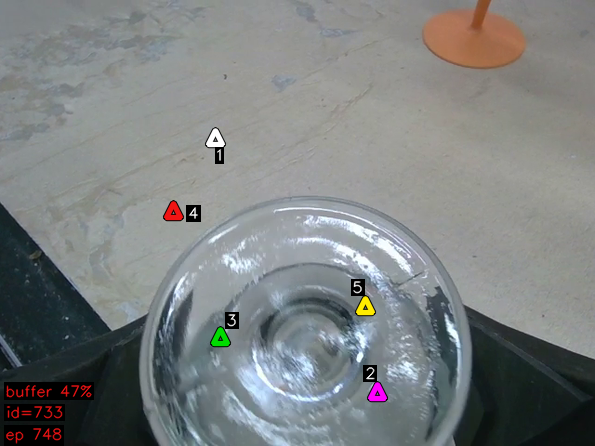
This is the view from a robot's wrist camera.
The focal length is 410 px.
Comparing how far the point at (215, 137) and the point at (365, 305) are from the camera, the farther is the point at (215, 137).
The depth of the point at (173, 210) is 0.225m.
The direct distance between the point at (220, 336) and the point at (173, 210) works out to 0.163m.
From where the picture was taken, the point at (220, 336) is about 0.073m away.
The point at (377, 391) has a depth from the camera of 0.068m.
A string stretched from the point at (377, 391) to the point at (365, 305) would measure 0.015m.
